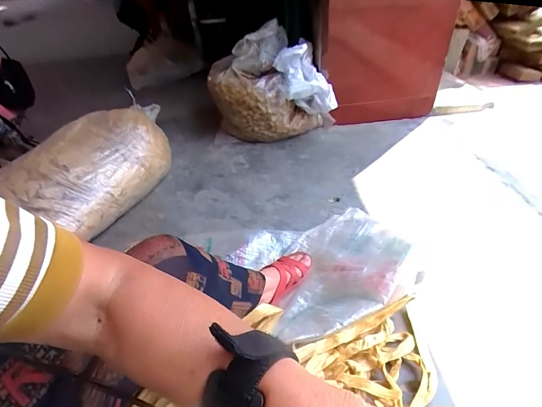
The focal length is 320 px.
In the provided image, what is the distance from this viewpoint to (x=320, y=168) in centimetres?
121.8

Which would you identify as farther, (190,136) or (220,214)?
(190,136)

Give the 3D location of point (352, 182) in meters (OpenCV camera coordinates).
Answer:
(0.293, -0.074, 1.155)

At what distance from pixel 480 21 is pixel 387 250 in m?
2.036

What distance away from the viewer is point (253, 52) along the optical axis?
4.412 ft

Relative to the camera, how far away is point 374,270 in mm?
723

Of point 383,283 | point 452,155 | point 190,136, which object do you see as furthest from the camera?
point 190,136

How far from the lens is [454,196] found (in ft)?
4.102

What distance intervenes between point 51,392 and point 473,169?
1.377m

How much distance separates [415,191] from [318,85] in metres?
0.590

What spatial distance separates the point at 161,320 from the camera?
0.207 m

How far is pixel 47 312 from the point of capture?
0.198 metres

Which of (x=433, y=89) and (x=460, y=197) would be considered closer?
(x=460, y=197)

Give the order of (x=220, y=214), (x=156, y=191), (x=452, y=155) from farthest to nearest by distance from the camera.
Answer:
(x=452, y=155)
(x=156, y=191)
(x=220, y=214)

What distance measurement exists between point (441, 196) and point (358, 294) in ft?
2.572

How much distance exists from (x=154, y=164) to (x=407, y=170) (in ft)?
3.296

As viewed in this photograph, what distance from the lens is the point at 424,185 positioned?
52.23 inches

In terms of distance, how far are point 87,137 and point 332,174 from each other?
0.846m

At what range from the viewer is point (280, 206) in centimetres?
105.5

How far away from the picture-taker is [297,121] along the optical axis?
136.6 cm

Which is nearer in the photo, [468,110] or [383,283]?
[383,283]

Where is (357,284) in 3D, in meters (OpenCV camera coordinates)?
(0.193, 0.179, 0.720)

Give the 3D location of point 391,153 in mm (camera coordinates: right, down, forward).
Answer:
(495, -207, 1331)
